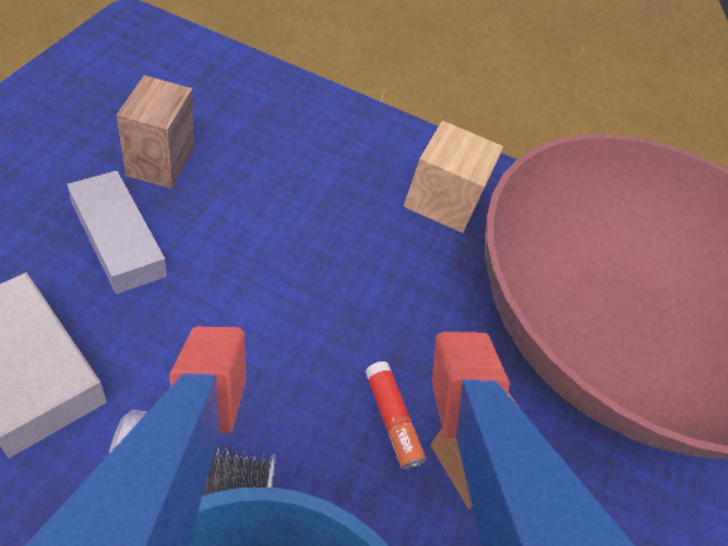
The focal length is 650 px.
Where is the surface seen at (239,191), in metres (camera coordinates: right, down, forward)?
(-0.064, -0.042, 0.330)

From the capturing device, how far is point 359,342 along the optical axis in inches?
11.36

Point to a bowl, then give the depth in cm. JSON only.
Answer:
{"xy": [659, 296], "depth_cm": 33.3}

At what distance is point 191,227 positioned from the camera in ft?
1.017

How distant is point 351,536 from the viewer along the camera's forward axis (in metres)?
0.143

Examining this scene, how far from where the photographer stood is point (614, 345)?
1.014 feet

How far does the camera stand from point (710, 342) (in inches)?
12.54

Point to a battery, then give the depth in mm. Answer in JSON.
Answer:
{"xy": [395, 416], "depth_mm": 259}

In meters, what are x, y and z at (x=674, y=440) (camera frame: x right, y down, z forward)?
(0.107, 0.058, 0.227)

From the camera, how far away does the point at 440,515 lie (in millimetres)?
248

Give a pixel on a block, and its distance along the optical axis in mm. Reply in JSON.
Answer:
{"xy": [17, 363], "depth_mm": 232}

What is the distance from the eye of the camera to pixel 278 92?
1.253ft

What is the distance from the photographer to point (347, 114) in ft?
1.250

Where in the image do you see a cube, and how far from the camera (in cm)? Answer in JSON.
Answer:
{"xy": [452, 176], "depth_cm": 31.7}

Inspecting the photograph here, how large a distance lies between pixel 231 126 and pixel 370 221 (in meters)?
0.096
